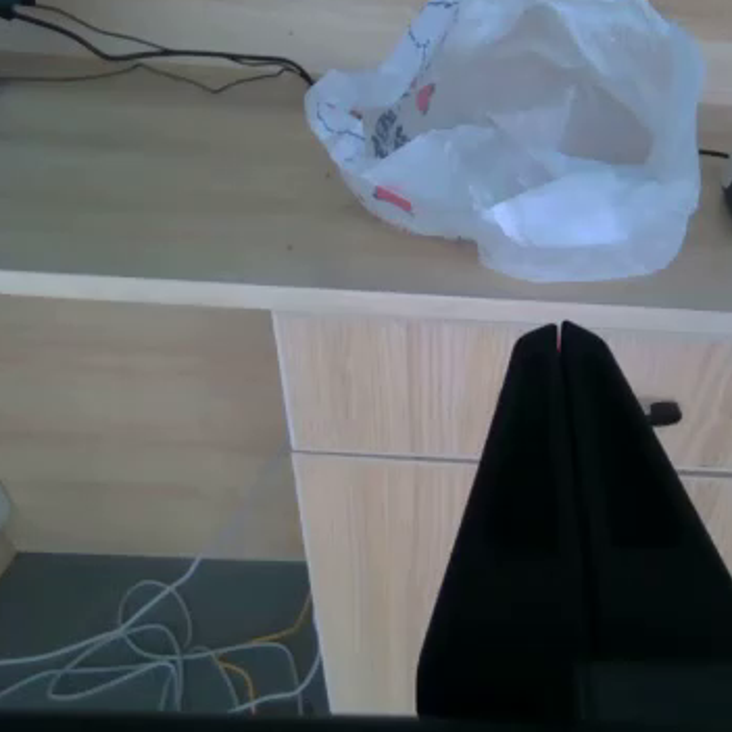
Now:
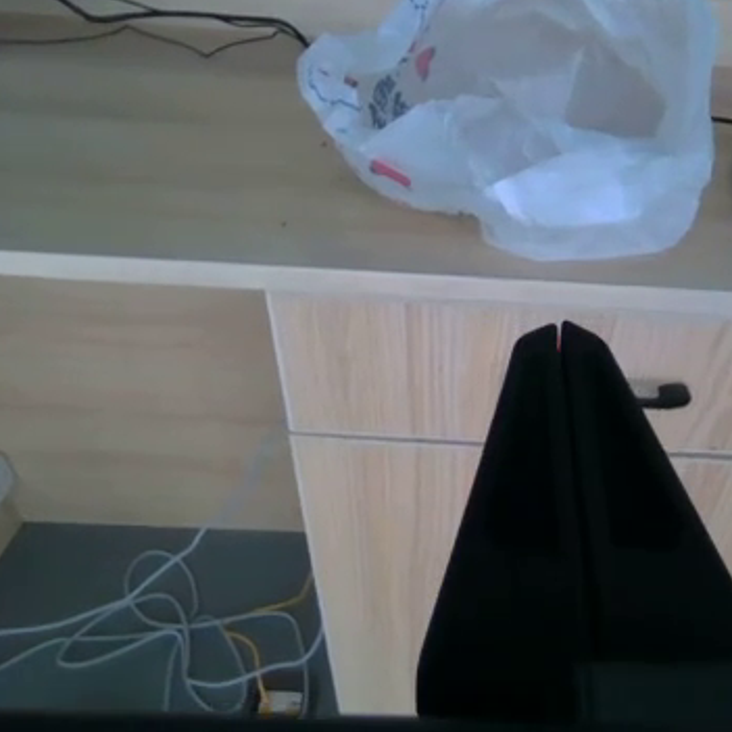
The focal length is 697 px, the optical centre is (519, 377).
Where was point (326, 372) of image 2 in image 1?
[329, 390]
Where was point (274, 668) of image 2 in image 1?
[268, 699]
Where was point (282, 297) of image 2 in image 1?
[287, 316]
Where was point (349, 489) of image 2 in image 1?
[349, 507]
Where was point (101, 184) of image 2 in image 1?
[114, 211]
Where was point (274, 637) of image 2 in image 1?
[268, 668]
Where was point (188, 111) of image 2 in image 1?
[197, 143]
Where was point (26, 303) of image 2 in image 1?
[29, 331]
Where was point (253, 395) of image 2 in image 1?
[251, 422]
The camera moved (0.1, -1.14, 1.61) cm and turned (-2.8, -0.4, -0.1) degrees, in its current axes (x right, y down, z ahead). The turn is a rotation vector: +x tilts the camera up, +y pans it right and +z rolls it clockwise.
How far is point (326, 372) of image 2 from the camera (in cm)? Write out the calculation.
Same point in image 1: (329, 390)
Lens distortion: small
With the camera's turn undone = (329, 390) rotated by (2.8, 0.4, 0.1) degrees = (334, 356)
Disparity in y = 356 − 372 = -16 px
Pixels from centre = 356 − 377 = -21 px
Depth = (focal length × move down − pixels from centre × move ahead) / disparity = (697 × (-1.14) − (-21) × 1.61) / (-16) = (-794.58 − (-33.81)) / (-16) = -760.77 / (-16) = 47.5 cm
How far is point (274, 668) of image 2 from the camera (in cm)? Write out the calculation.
Same point in image 1: (268, 699)
Lens distortion: small
With the camera's turn undone = (268, 699) rotated by (2.8, 0.4, 0.1) degrees = (278, 657)
Disparity in y = 657 − 668 = -11 px
Pixels from centre = 657 − 377 = 280 px
Depth = (focal length × move down − pixels from centre × move ahead) / disparity = (697 × (-1.14) − 280 × 1.61) / (-11) = (-794.58 − 450.8) / (-11) = -1245.38 / (-11) = 113.2 cm
